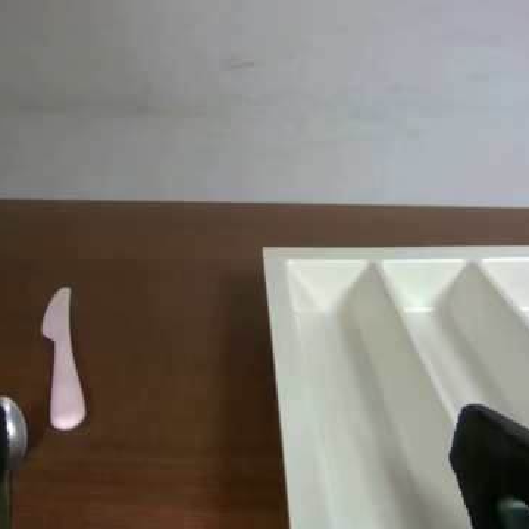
The pale plastic utensil at (69, 412) is located 243 mm from the end effector's fingertips.
